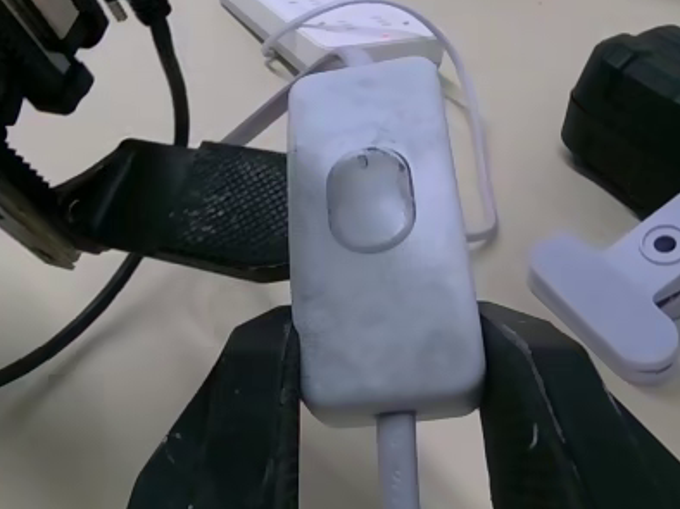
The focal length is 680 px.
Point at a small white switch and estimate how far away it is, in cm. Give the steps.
Position in the image: (380, 238)
Opposite edges: (365, 150), (375, 253)
Size in the image = sqrt((375 - 365)**2 + (253 - 150)**2) = 103 px
Real size ~ 1.5 cm
Distance = focal length * real size / size in the image = 680 * 1.5 / 103 = 9.9 cm
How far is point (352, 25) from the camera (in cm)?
41.7
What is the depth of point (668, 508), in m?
0.060
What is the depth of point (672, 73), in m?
0.324
